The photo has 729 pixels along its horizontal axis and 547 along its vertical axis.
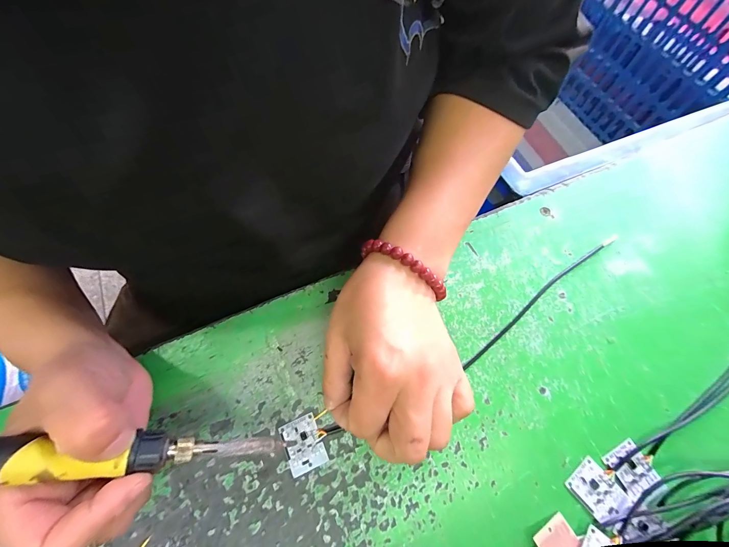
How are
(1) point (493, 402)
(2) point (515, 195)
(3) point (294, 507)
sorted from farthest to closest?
(2) point (515, 195)
(1) point (493, 402)
(3) point (294, 507)

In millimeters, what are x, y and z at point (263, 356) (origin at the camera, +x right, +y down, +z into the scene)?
(-74, 61, 234)

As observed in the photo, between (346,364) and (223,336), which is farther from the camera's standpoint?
(223,336)

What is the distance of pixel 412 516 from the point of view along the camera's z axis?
7.74 inches

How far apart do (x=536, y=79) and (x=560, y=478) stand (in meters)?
0.27

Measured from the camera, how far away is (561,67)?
0.21m

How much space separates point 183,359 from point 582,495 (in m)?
0.28

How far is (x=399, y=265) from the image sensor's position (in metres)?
0.20

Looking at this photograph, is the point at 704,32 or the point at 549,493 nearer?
the point at 549,493

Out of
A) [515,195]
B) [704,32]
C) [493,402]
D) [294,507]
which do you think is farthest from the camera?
[704,32]

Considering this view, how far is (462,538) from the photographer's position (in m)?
0.19

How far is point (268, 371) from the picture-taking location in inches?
9.04

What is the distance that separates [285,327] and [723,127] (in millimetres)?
484

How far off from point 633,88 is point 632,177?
0.71 meters

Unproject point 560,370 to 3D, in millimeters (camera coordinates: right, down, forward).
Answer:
(142, 70, 230)

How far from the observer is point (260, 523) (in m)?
0.20

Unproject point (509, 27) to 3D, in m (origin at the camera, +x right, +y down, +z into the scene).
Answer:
(0.087, -0.147, 0.190)

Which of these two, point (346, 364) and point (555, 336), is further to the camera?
point (555, 336)

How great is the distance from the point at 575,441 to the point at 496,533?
3.07 inches

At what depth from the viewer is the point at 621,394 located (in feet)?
0.73

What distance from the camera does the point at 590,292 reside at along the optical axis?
9.98 inches

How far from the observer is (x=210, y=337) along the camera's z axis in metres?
0.24

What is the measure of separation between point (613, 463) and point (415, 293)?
0.17 metres
